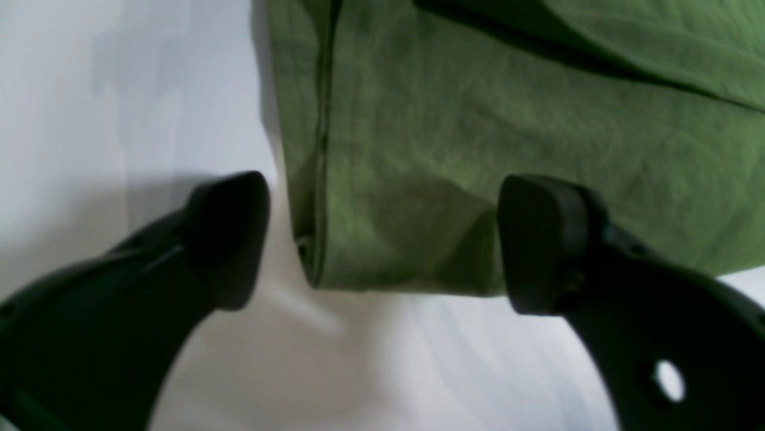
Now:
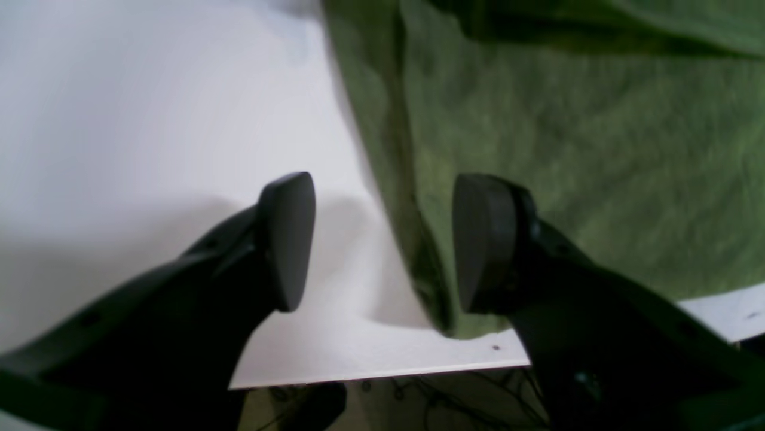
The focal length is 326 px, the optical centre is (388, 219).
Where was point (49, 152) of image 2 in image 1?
out of view
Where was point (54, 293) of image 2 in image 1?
out of view
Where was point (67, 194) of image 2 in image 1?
out of view
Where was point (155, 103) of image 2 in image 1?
out of view
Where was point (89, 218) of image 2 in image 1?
out of view
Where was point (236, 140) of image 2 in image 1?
out of view
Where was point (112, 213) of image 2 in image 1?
out of view
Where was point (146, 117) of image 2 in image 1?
out of view
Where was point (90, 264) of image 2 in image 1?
out of view
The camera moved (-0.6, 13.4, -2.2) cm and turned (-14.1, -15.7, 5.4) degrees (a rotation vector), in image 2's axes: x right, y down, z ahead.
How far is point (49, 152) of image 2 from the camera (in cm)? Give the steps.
Match in image 1: out of view, so can't triangulate
Estimated depth: about 18.3 cm
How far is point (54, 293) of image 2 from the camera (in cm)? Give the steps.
Match in image 1: out of view, so can't triangulate
Estimated depth: about 19.0 cm
